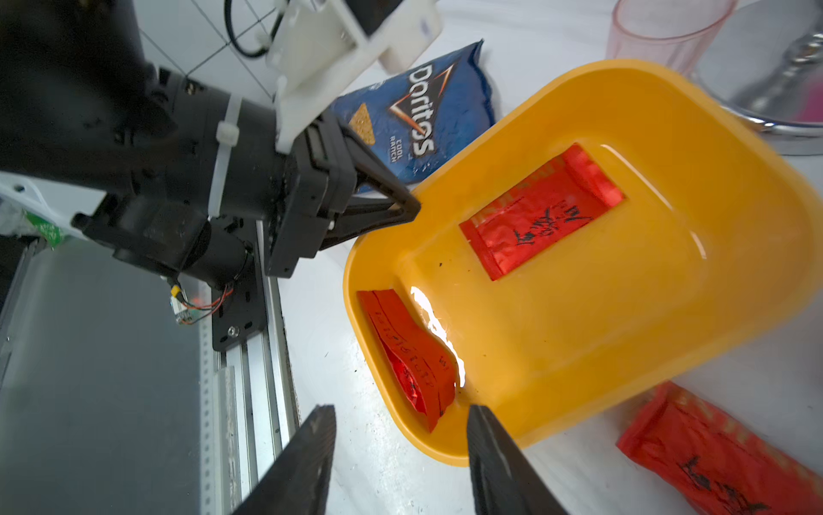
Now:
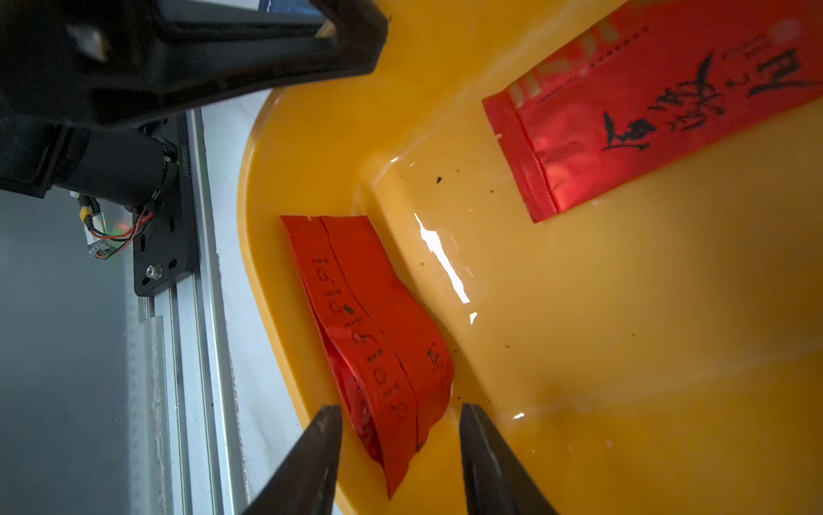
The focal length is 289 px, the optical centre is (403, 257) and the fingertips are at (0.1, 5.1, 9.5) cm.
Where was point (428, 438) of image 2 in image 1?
[445, 412]
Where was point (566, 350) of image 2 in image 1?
[514, 357]
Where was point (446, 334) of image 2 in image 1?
[447, 351]
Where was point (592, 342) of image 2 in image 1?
[526, 351]
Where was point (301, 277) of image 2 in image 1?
[371, 321]
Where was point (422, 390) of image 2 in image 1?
[440, 379]
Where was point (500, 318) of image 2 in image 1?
[479, 339]
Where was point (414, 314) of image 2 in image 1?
[428, 340]
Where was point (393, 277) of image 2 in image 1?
[412, 321]
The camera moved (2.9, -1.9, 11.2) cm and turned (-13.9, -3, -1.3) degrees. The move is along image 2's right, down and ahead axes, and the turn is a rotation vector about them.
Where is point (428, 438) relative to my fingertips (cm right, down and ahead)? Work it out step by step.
In image 1: (445, 412)
Lens distortion: small
Without the rotation = (445, 412) rotated by (13.9, 3, 1.3) degrees = (454, 333)
Shift in y = 333 - 438 = -105 px
Pixels from centre = 333 - 257 = 76 px
Depth = (focal length * move down - pixels from centre * move ahead) / shift = (289 * (-1.9) - 76 * 11.2) / (-105) = (-549.1 - 851.2) / (-105) = -1400.3 / (-105) = 13.3 cm
Right of the camera: about 1.2 cm
Down from the camera: about 7.8 cm
Offset = (right, down, depth) - fingertips = (1.2, 7.8, 13.3) - (0.1, 5.1, 9.5) = (1.1, 2.7, 3.8) cm
Between the fingers? no
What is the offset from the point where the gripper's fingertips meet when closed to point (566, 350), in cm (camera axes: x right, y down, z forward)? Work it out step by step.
In image 1: (514, 357)
Lens distortion: small, but non-square pixels can throw off triangulation
Depth: about 12.5 cm
Right of the camera: about 7.1 cm
Down from the camera: about 3.8 cm
Offset = (right, down, depth) - fingertips = (7.1, 3.8, 12.5) - (0.1, 5.1, 9.5) = (7.0, -1.3, 3.0) cm
Between the fingers? no
